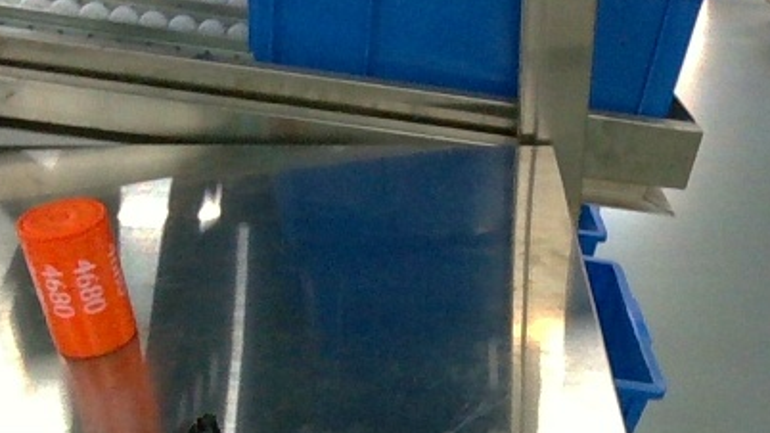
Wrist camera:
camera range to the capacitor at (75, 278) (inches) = 16.5
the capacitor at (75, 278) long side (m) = 0.096
